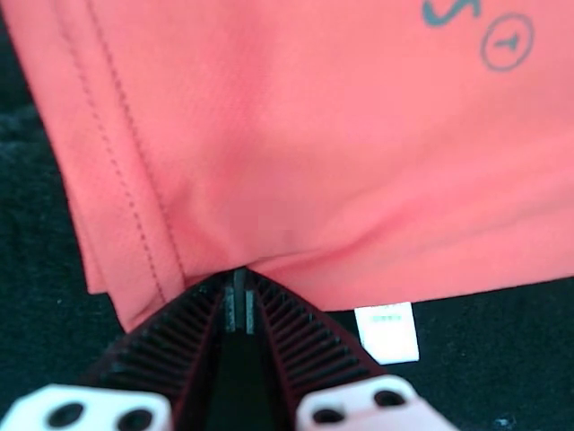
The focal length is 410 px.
<question>What's the range from the camera to the spot at x=350, y=88 (cm)? Roughly is fine.</question>
<answer>Approx. 11 centimeters.</answer>
<question>Find the depth of the spot at x=197, y=92. [cm] Roughly is fine.</question>
<answer>Approx. 10 centimeters.</answer>
<question>So how far away from us is the spot at x=77, y=348 in this picture (cm)? Roughly is fine.</question>
<answer>Approx. 13 centimeters.</answer>
<question>What's the range from the camera to the spot at x=78, y=303 (cm)? Roughly is fine.</question>
<answer>Approx. 12 centimeters.</answer>
<question>Of the spot at x=561, y=309 and the spot at x=178, y=118, which one is farther from the camera?</question>
<answer>The spot at x=561, y=309.</answer>
<question>Depth to the spot at x=75, y=306, please. [cm] Roughly is fine.</question>
<answer>Approx. 12 centimeters.</answer>
